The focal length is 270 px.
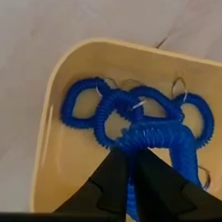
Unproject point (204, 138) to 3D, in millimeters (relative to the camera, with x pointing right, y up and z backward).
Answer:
(93, -27, -271)

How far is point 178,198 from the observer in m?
0.065

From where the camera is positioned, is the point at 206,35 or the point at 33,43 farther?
the point at 206,35

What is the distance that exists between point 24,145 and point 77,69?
87 mm

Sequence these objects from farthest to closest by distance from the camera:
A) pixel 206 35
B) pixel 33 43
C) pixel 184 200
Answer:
pixel 206 35, pixel 33 43, pixel 184 200

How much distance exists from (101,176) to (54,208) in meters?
0.145

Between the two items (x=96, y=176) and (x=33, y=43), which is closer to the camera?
(x=96, y=176)

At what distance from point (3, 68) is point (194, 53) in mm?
182

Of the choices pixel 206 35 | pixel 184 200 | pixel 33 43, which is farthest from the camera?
pixel 206 35

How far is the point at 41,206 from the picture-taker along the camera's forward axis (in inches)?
7.24

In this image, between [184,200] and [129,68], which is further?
[129,68]

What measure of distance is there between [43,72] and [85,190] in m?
0.190

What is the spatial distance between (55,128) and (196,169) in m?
0.148

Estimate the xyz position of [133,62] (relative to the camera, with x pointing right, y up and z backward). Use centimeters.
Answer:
(1.8, 4.0, -22.5)

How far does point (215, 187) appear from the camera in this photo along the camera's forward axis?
0.938 feet

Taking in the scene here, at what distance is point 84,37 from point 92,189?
0.649ft

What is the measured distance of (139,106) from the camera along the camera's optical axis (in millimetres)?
247

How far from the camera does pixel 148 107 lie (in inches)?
10.20

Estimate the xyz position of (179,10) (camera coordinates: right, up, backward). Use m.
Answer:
(0.065, 0.096, -0.260)

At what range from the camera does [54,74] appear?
0.164 meters

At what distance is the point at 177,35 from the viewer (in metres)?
0.263

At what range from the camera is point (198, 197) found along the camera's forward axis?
0.066 meters

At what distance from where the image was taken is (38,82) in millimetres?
241
